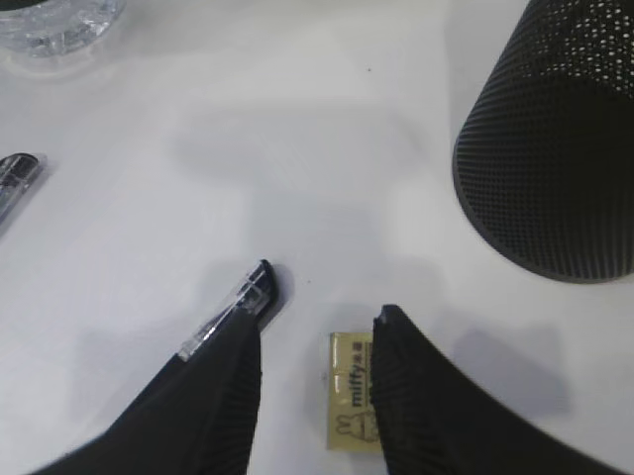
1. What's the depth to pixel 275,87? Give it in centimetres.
about 19.3 centimeters
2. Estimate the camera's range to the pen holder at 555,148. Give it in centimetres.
about 11.6 centimeters
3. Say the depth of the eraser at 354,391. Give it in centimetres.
about 13.9 centimeters
